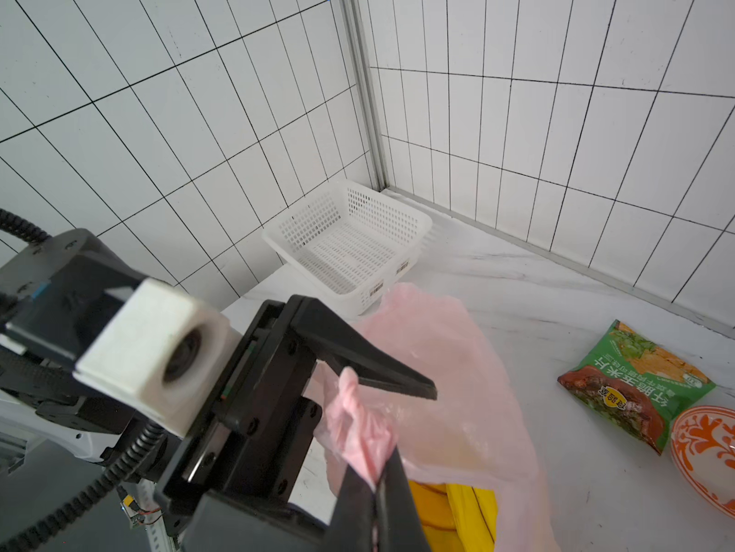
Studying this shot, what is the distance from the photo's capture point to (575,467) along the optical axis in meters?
0.405

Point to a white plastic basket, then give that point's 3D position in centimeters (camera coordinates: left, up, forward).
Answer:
(351, 239), at (4.2, 8.7, 80.6)

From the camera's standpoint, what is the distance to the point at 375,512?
0.228 ft

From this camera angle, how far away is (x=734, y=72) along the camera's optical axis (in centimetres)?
34.9

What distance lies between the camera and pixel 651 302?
539mm

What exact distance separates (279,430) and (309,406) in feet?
0.062

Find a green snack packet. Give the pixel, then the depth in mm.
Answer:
(632, 382), 425 mm

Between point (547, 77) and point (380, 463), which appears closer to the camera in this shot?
point (380, 463)

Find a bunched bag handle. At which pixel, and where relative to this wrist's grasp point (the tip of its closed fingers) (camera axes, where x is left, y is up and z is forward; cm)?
[359, 426], offset (0.4, 1.1, -0.9)

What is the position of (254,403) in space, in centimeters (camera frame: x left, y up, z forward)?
(5.3, -5.6, 14.7)

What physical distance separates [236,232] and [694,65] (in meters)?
0.826

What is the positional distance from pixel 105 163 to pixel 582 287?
880 millimetres

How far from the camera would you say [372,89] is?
2.695 feet

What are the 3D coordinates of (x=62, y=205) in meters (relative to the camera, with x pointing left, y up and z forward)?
(0.508, 0.109, 0.523)

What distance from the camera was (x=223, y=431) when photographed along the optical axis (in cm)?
14.9

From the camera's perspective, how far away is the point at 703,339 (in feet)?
1.539

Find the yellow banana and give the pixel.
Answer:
(451, 515)

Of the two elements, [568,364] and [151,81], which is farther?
[151,81]

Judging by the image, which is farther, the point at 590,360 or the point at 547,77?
the point at 547,77

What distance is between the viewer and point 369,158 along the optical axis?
0.932 m

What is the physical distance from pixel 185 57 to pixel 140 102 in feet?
0.358
